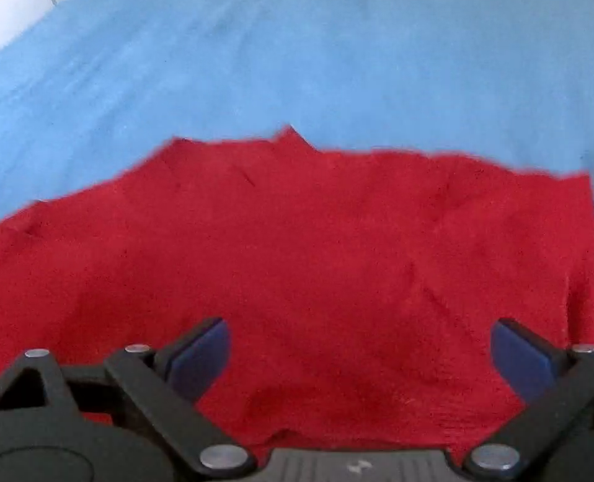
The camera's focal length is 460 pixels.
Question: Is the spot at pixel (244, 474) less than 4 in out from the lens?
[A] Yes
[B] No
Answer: A

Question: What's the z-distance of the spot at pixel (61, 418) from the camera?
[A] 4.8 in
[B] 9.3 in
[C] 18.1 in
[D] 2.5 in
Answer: D

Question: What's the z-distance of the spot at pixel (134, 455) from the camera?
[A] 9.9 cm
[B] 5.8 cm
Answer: B

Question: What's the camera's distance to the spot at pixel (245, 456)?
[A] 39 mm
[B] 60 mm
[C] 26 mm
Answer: B

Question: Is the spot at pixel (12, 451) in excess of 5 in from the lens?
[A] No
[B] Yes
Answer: A

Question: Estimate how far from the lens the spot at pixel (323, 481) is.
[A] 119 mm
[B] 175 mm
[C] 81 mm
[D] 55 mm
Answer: D

